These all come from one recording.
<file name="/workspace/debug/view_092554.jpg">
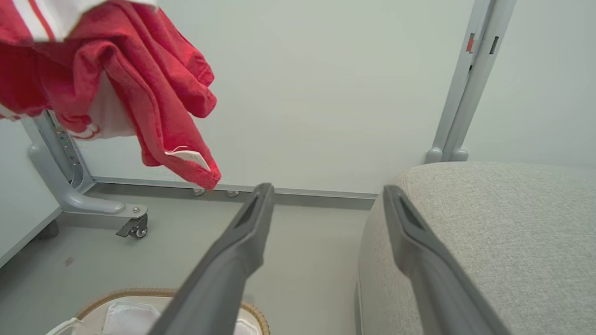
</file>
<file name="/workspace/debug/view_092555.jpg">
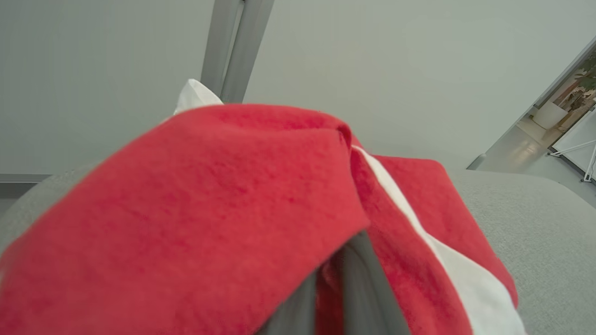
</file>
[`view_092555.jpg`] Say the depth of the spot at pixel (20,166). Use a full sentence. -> The z-distance from the camera to the spot at pixel (20,166) is 448 millimetres.
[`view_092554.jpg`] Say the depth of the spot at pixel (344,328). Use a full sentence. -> Looking through the camera, the spot at pixel (344,328) is about 529 millimetres away.
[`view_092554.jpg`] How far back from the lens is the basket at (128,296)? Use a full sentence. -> The basket at (128,296) appears at a camera distance of 444 millimetres.
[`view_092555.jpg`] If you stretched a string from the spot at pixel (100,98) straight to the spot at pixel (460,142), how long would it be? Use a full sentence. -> The segment joining the spot at pixel (100,98) and the spot at pixel (460,142) has a length of 957 millimetres.
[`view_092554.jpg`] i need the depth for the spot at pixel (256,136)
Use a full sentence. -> The distance from the camera to the spot at pixel (256,136) is 710 millimetres.
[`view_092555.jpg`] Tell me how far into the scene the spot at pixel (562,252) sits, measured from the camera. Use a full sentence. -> As far as I can tell, the spot at pixel (562,252) is 322 millimetres from the camera.
